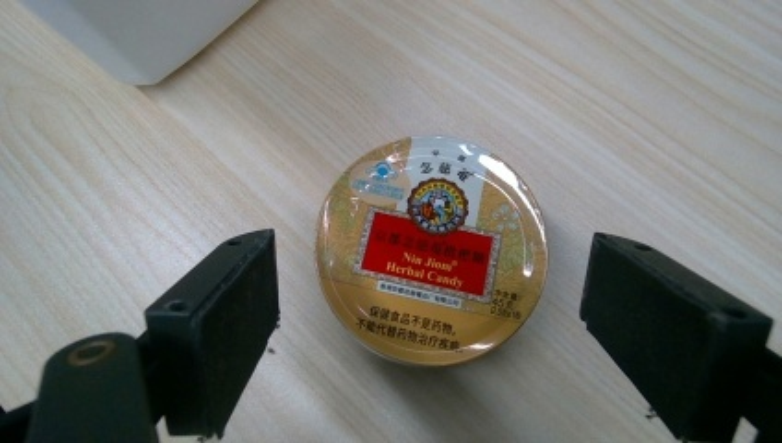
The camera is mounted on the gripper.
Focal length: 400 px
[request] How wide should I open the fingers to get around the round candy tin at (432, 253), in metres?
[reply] 0.068 m
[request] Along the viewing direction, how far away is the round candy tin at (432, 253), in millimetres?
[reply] 118 mm
